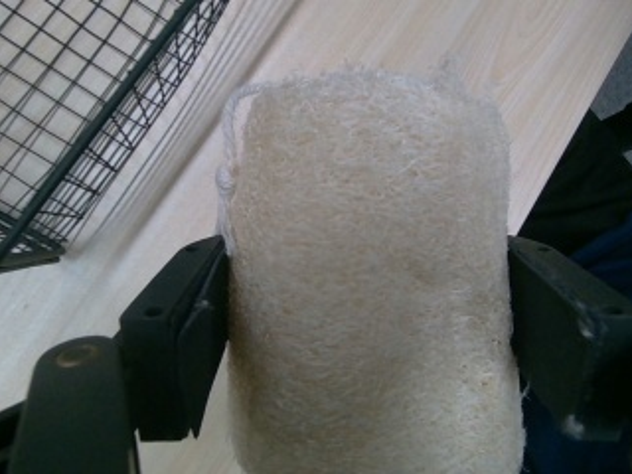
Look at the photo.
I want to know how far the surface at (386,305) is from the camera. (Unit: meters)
Approximately 0.079 m.

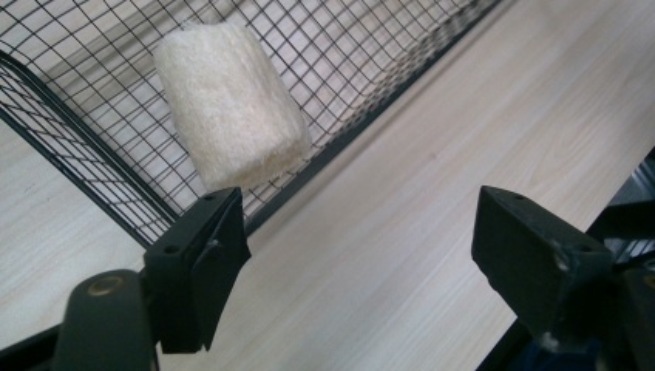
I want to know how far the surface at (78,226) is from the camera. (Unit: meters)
Approximately 0.192 m.

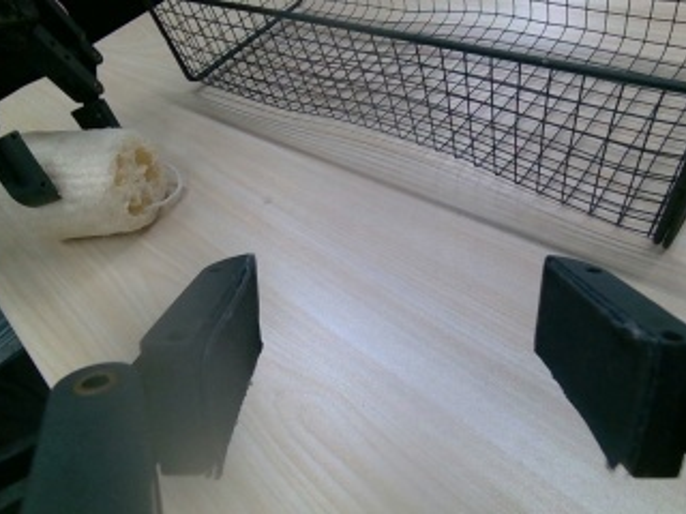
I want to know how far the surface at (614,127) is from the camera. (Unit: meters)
Approximately 0.247 m.

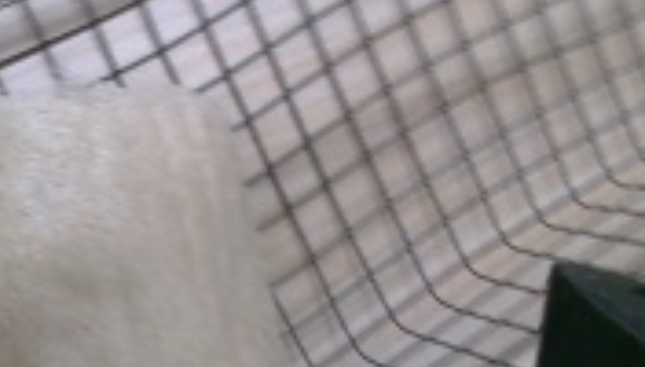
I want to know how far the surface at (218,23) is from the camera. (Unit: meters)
Approximately 0.195 m.

